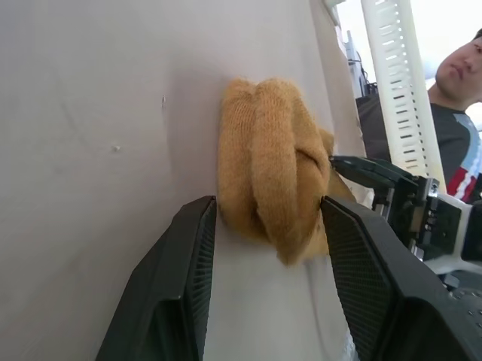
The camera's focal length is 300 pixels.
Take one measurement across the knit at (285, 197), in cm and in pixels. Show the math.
Actual size ≈ 7.2 cm
Endpoints: (285, 82), (285, 264)
Apparent size = 264 - 82 = 182 px
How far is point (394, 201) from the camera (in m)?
0.222
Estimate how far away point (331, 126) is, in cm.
33.3
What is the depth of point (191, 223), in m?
0.084
